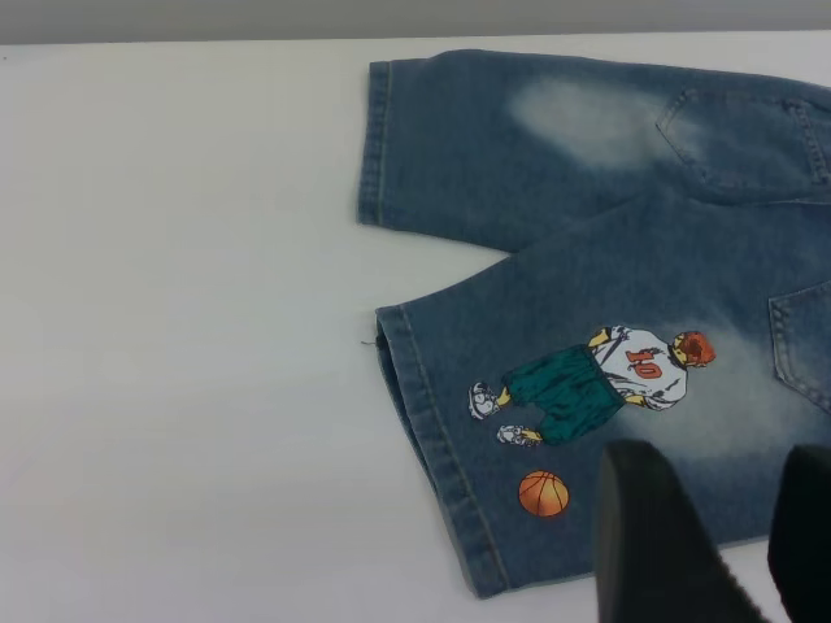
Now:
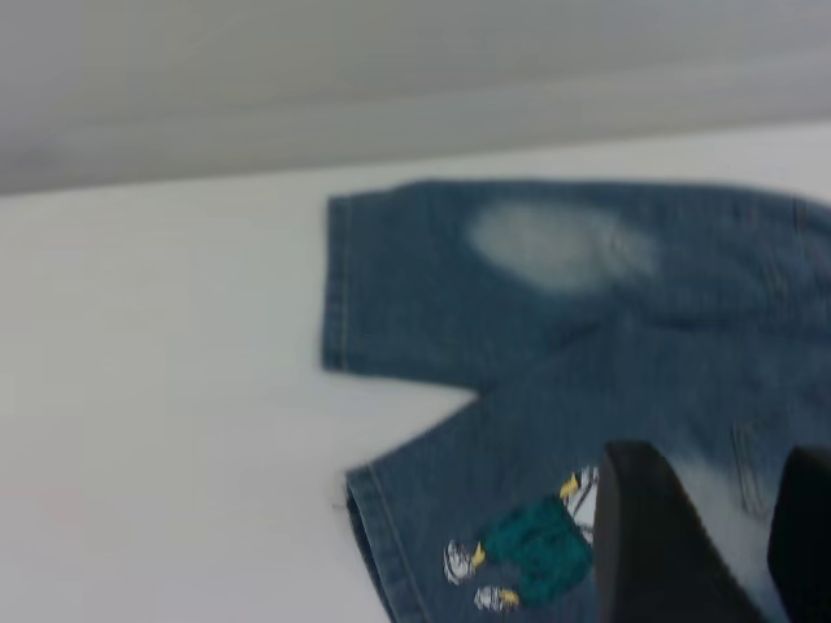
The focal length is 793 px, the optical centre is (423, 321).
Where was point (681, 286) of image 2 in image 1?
[724, 168]
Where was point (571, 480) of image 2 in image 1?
[601, 333]
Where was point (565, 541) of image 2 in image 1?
[591, 388]
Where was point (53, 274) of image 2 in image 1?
[95, 112]
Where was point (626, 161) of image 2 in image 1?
[676, 50]
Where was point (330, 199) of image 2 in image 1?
[371, 65]
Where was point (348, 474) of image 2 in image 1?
[379, 311]
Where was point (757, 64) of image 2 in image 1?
out of view
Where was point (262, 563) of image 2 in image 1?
[290, 386]
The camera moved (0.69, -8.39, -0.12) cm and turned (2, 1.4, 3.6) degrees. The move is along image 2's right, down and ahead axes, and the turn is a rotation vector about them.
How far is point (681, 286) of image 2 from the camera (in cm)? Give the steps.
In image 1: (724, 168)
Lens distortion: small
With the camera's turn undone = (724, 168) rotated by (-2, -1.4, -3.6) degrees = (691, 180)
Shift in y = 180 - 286 = -106 px
Pixels from centre = 180 - 321 = -141 px
Depth = (focal length * move down - pixels from centre * move ahead) / shift = (793 * (-8.39) - (-141) * (-0.12)) / (-106) = (-6653.27 - 16.92) / (-106) = -6670.19 / (-106) = 62.9 cm
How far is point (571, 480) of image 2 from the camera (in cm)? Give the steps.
In image 1: (601, 333)
Lens distortion: small
With the camera's turn undone = (601, 333) rotated by (-2, -1.4, -3.6) degrees = (582, 350)
Shift in y = 350 - 480 = -130 px
Pixels from centre = 350 - 321 = 29 px
Depth = (focal length * move down - pixels from centre * move ahead) / shift = (793 * (-8.39) - 29 * (-0.12)) / (-130) = (-6653.27 - (-3.48)) / (-130) = -6649.79 / (-130) = 51.2 cm
